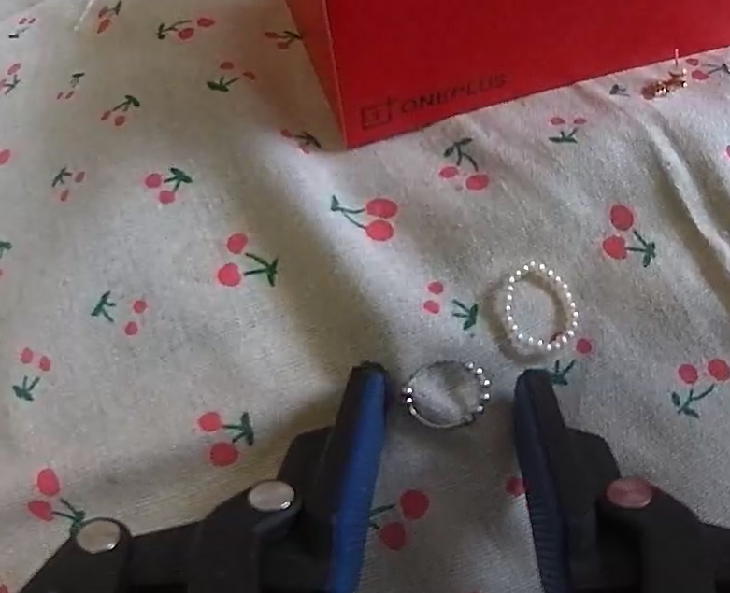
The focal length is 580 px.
Does the point at (415,359) fall at a range of less than 0.09 metres from the camera?
A. No B. Yes
A.
Of the point at (595,374) and the point at (620,552), which sits deeper in the scene?
A. the point at (595,374) B. the point at (620,552)
A.
Would you say the point at (49,379) lies more than 0.05 metres from where the camera is?
A. Yes B. No
A.
